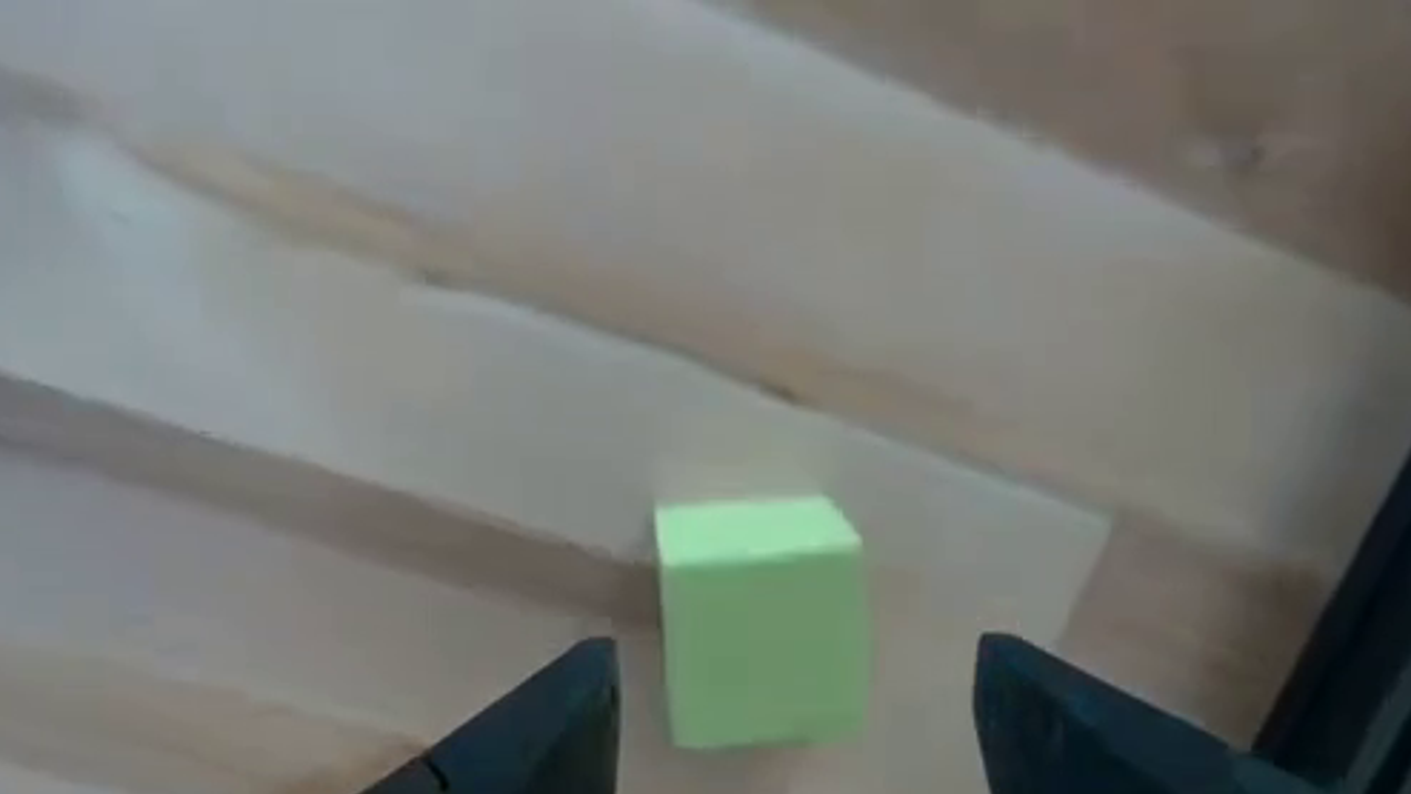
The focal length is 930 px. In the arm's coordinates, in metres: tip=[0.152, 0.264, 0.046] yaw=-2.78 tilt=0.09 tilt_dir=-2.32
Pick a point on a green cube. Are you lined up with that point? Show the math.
Green cube: pixel (761, 618)
Spot straight below the gripper: (776, 578)
Gap right in the picture: about -0.002 m
Gap up in the picture: about -0.006 m
Picture right, in the arm's axes = (cos(yaw), sin(yaw)) = (cos(-2.78), sin(-2.78)) = (-0.935, -0.354)
Picture up, in the arm's axes = (-sin(yaw), cos(yaw)) = (0.354, -0.935)
Move = gap right * picture right + gap up * picture up = -0.002 * (-0.935, -0.354) + (-0.006) * (0.354, -0.935) = (0.000, 0.006) m
New position = tip + move = (0.152, 0.264) + (0.000, 0.006) = (0.152, 0.270) m
Distance to move = sqrt(0.000^2 + 0.006^2) = 0.006 m
Lined up (within 0.02 m)? 0.006 < 0.02, so yes
